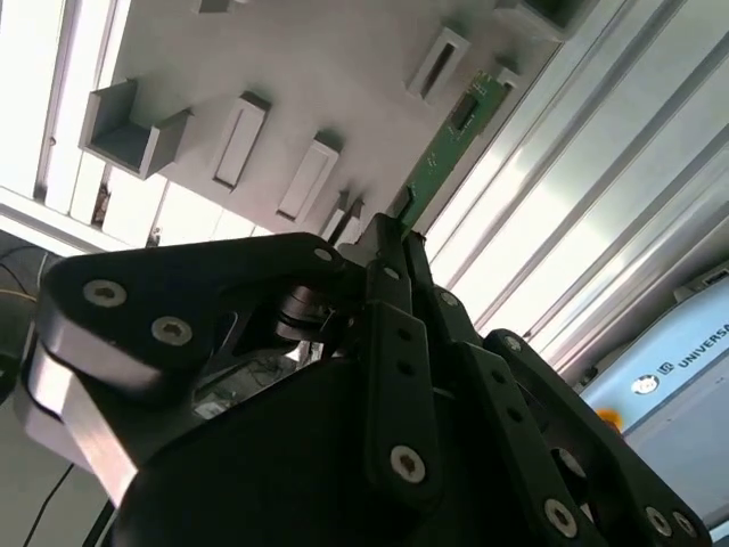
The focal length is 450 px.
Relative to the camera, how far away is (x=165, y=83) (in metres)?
0.257

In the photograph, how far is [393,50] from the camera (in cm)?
24.3

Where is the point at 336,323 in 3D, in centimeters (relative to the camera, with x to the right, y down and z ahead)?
(-0.7, 1.4, 11.7)

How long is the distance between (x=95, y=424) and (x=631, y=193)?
1.012 ft

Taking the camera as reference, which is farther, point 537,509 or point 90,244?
point 90,244

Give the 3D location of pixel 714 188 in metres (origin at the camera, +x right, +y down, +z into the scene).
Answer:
(0.219, -0.051, 0.278)

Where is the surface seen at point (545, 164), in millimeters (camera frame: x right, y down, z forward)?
(112, -65, 276)

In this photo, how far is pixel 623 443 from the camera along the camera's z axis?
0.099m

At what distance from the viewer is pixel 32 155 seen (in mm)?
292

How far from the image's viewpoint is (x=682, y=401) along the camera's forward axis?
1.068 feet

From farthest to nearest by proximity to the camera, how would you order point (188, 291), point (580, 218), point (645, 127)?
1. point (580, 218)
2. point (645, 127)
3. point (188, 291)

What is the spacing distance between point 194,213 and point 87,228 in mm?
82

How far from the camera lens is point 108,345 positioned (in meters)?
0.067

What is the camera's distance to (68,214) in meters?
0.315

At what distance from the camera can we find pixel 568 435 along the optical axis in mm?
101

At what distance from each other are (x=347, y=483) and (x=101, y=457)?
0.038 meters

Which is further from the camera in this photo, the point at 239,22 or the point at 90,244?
the point at 90,244

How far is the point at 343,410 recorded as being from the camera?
7.8cm

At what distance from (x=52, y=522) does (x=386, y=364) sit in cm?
185.8

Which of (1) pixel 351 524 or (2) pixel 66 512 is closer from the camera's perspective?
(1) pixel 351 524

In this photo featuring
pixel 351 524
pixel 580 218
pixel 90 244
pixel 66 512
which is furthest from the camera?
pixel 66 512

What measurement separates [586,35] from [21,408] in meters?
0.284

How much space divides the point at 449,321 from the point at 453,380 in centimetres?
2.2
